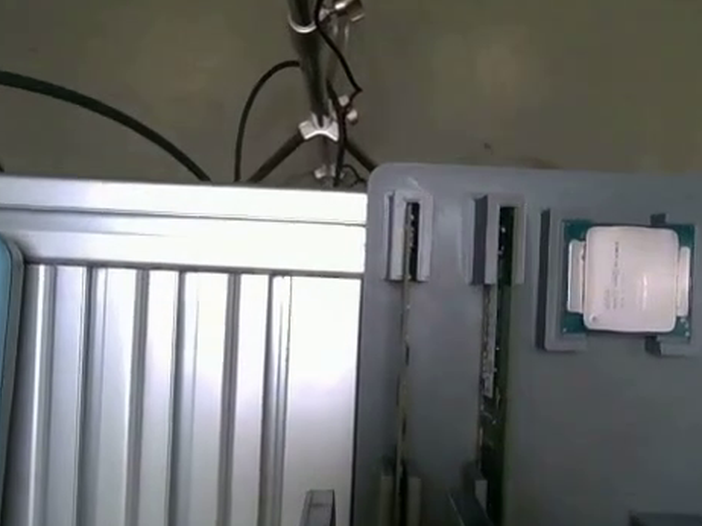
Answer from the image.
Work out how far the square silver processor chip seen at [634, 278] is from the camera's viewpoint. Roughly is fine. Tell me briefly.
It's 0.24 m away.

How long would a straight line from the grey plastic holder tray seen at [619, 444] to the ram seen at [490, 353] be? Roughly is fine. Tell me briefly.
It comes to 0.07 m.

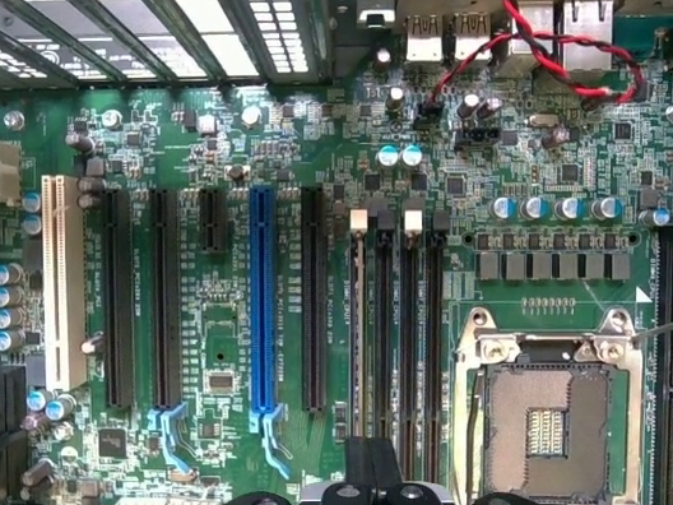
Work out how far the bare CPU socket seen at [548, 426] is from the camera's viewpoint. Roughly is fine. Tell me briefly.
It's 0.20 m away.

How long would a straight line from the bare CPU socket seen at [548, 426] to the spot at pixel [386, 330] be? Roughly is fine. Tell me briefly.
It comes to 0.08 m.

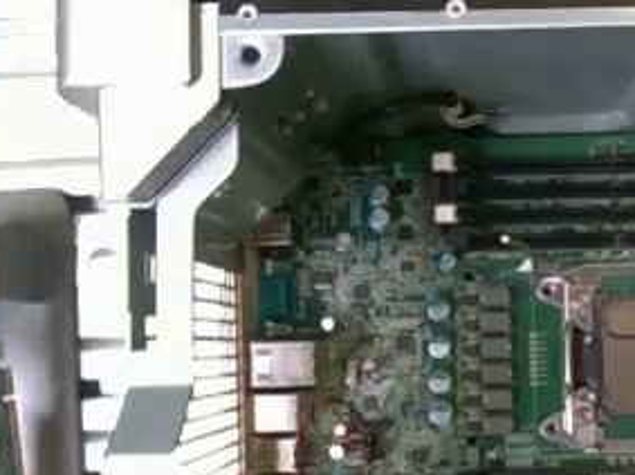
Work out how far the spot at pixel [135, 146] is from the camera's viewpoint. Roughly is fine. Tell me briefly.
It's 0.23 m away.

How long would a straight line from the spot at pixel [279, 422] to the spot at pixel [135, 146] be? Roughly is fine. Tell me briefly.
It comes to 0.14 m.

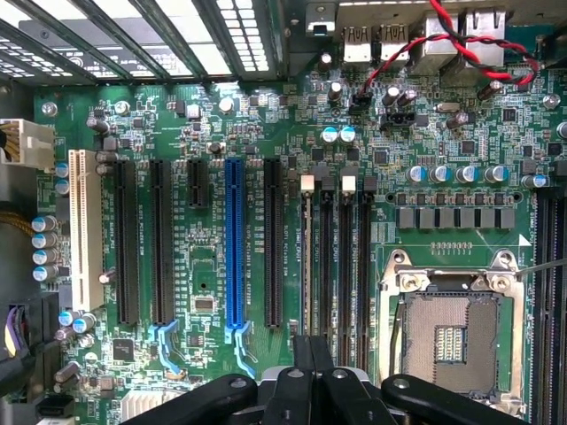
Work out how far the ram seen at [307, 266] is from the camera's viewpoint. Roughly is fine. Tell me briefly.
It's 0.19 m away.

How long would a straight line from the processor socket seen at [452, 341] to the ram seen at [307, 266] be? Roughly is fine. Tell me briefly.
It comes to 0.09 m.

